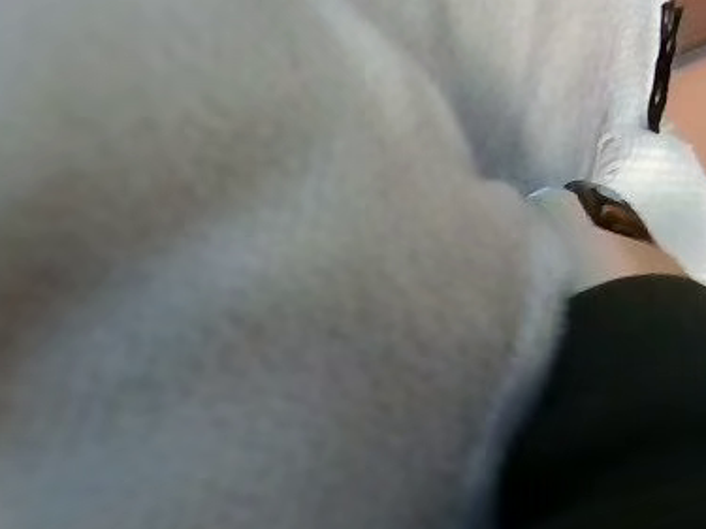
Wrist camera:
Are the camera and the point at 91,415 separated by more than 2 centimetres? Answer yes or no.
yes
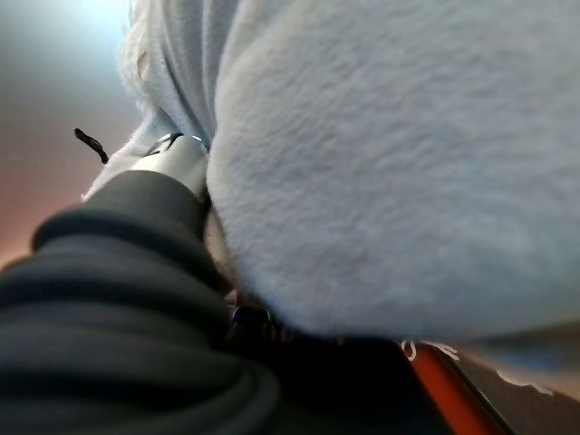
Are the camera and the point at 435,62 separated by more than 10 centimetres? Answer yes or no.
no
